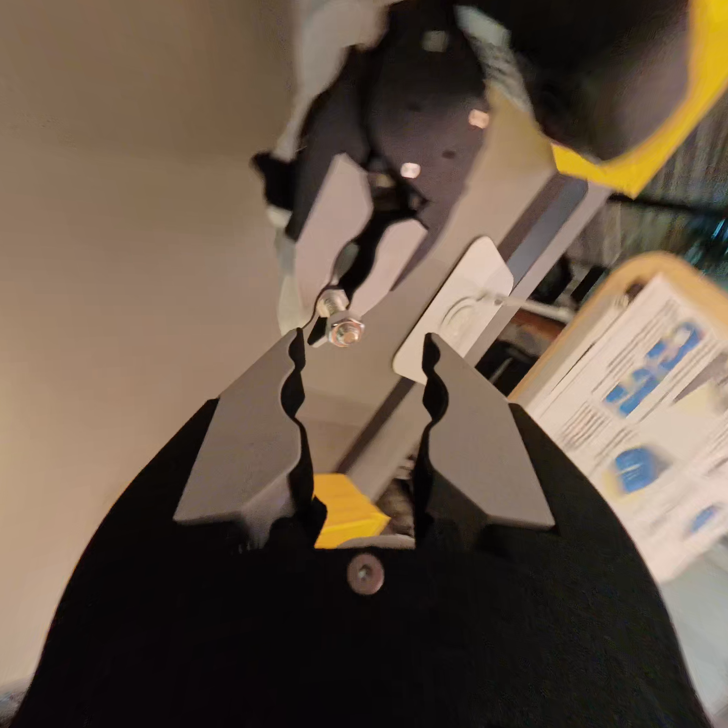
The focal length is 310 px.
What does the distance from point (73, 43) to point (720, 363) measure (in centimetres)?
59.6

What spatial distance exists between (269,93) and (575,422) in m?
0.429

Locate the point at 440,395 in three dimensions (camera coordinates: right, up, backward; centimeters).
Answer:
(2.4, -1.0, -9.6)

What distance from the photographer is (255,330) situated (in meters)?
0.299

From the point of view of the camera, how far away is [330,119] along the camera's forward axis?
119mm

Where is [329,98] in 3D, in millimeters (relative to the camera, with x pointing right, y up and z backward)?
(-13, 100, -115)

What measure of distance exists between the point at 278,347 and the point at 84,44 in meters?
0.199

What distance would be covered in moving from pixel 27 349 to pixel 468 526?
29.7 centimetres

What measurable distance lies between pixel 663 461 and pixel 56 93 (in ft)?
2.003

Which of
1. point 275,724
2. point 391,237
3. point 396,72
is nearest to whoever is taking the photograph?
point 275,724

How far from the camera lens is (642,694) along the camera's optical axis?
0.039 metres

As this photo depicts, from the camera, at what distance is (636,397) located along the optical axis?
0.350 m

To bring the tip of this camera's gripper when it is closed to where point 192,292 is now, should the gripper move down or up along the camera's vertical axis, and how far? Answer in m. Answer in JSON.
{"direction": "up", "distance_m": 0.044}

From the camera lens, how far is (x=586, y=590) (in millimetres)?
51

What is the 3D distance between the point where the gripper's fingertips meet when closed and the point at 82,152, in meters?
0.198

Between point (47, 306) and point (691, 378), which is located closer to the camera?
point (47, 306)

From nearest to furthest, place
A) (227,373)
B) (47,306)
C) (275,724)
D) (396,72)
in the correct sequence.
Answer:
(275,724) → (396,72) → (47,306) → (227,373)

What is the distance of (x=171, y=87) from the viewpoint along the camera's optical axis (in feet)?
0.601

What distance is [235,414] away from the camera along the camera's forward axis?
0.086m

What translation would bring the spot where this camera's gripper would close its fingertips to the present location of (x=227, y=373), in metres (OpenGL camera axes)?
(-0.138, -0.024, -0.155)

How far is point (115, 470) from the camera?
0.961 feet

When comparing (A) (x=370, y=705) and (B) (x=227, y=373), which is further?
(B) (x=227, y=373)

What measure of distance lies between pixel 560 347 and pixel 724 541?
14.099 feet

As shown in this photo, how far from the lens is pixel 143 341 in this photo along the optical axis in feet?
0.816

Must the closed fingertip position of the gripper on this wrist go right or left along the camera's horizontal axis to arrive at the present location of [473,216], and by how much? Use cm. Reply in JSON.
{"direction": "right", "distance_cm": 13.6}

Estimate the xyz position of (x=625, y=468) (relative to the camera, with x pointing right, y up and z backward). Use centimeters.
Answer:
(31.2, -12.4, -36.4)

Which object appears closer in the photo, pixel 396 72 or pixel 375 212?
pixel 396 72
